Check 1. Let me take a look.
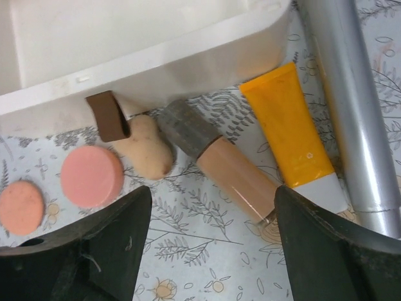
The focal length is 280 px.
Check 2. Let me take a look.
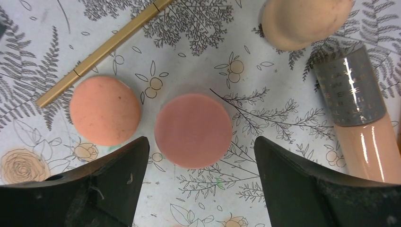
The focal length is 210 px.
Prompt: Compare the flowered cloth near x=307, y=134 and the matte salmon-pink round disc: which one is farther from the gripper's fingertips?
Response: flowered cloth

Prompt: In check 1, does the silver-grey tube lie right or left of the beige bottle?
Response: right

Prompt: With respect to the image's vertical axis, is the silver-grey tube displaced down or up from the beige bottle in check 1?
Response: up

